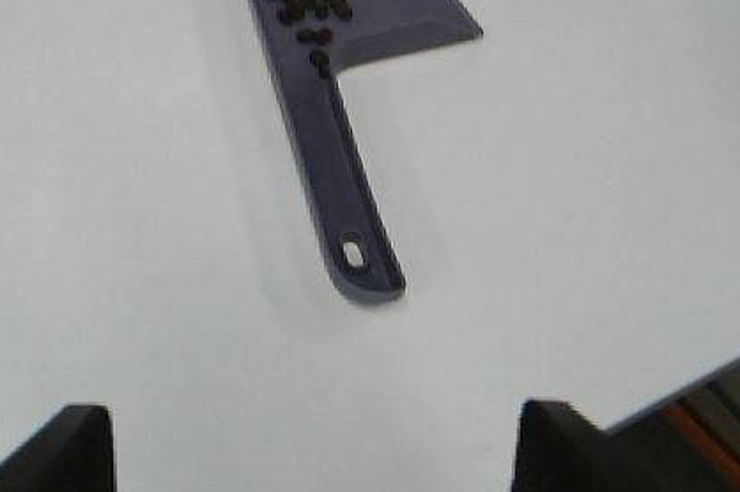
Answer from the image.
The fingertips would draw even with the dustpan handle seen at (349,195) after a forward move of 29.5 cm.
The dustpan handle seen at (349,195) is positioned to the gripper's right.
